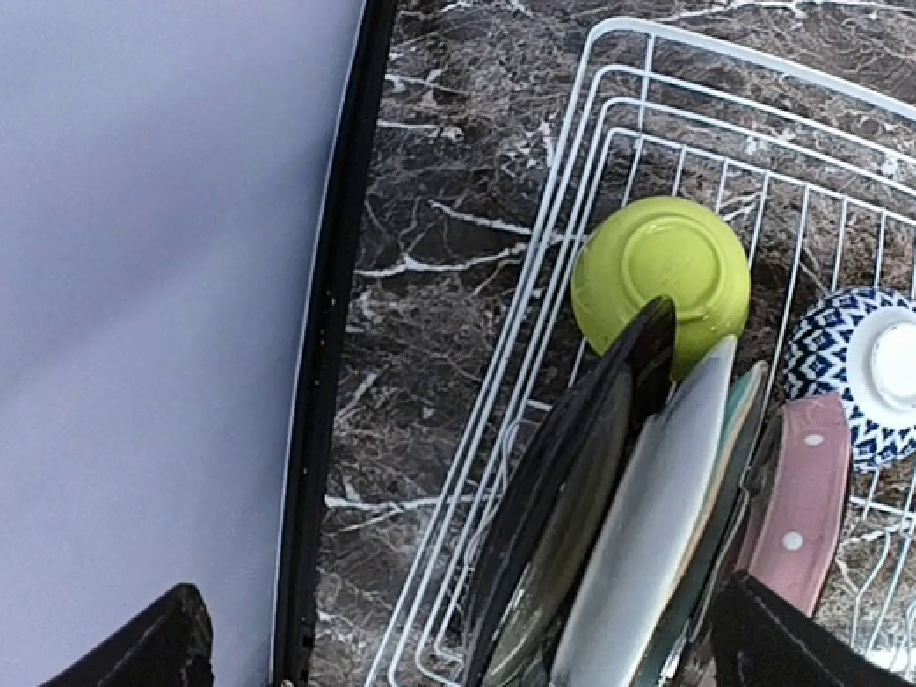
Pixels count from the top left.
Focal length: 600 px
Input: For this image, determine the depth of the plates located at 649,526. (in cm)
Output: 16.0cm
Input: To grab the plates located at 649,526, do I steer left or right?
Output: right
